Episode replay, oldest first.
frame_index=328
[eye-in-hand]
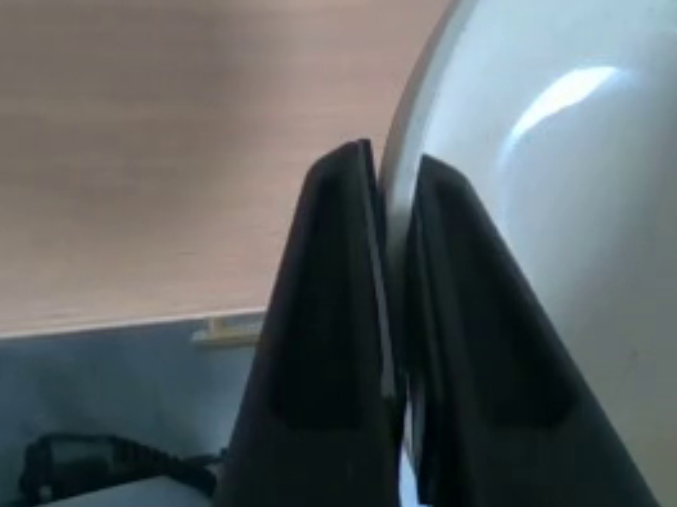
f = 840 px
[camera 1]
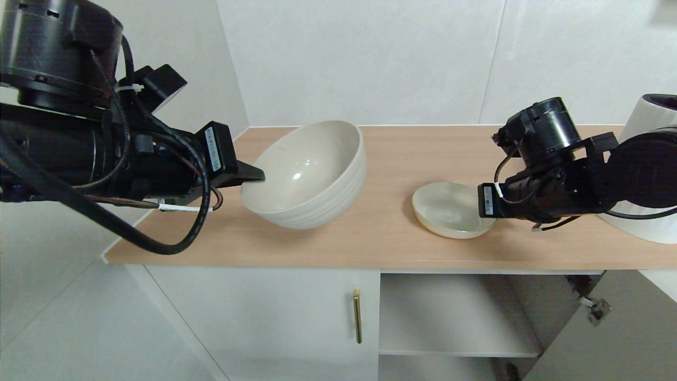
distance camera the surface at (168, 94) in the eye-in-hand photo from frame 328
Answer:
The surface at (168, 94) in the eye-in-hand photo from frame 328 is at a depth of 232 millimetres.
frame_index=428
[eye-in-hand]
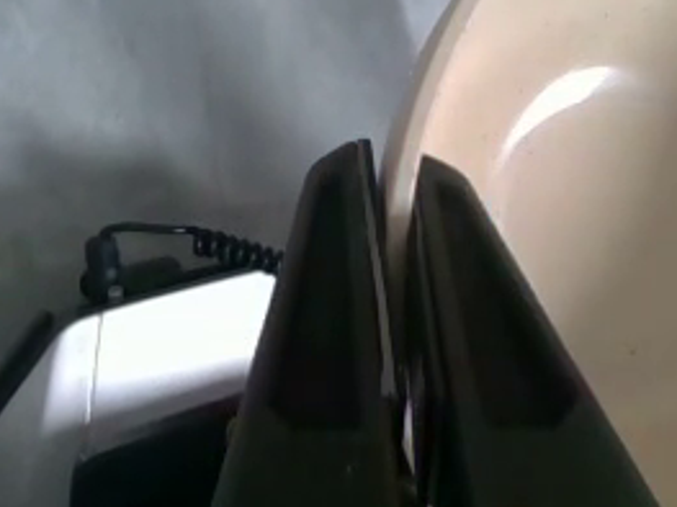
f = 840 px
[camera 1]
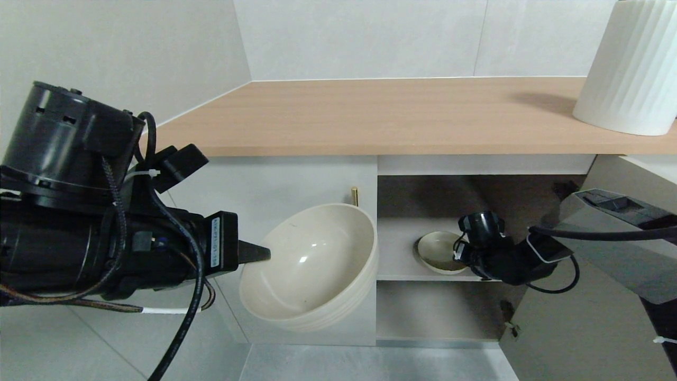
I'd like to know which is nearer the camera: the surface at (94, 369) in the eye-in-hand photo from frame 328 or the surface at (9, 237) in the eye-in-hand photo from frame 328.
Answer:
Of the two, the surface at (94, 369) in the eye-in-hand photo from frame 328 and the surface at (9, 237) in the eye-in-hand photo from frame 328, the one nearest the camera is the surface at (9, 237) in the eye-in-hand photo from frame 328.
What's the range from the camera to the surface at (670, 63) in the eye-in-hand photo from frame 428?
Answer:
The camera is separated from the surface at (670, 63) in the eye-in-hand photo from frame 428 by 167 millimetres.
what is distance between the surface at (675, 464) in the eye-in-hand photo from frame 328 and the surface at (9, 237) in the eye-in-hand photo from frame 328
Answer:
The surface at (9, 237) in the eye-in-hand photo from frame 328 lies at a distance from the surface at (675, 464) in the eye-in-hand photo from frame 328 of about 157 millimetres.
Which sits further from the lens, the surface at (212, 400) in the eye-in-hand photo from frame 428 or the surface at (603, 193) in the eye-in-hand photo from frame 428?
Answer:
Of the surface at (603, 193) in the eye-in-hand photo from frame 428 and the surface at (212, 400) in the eye-in-hand photo from frame 428, the more distant from the viewpoint is the surface at (212, 400) in the eye-in-hand photo from frame 428.
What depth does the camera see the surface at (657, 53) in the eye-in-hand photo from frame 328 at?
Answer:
The range from the camera to the surface at (657, 53) in the eye-in-hand photo from frame 328 is 168 millimetres.
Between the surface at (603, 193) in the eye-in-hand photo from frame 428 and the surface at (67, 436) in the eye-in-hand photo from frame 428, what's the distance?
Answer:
In the real scene, the surface at (603, 193) in the eye-in-hand photo from frame 428 and the surface at (67, 436) in the eye-in-hand photo from frame 428 are separated by 479 millimetres, point to point.
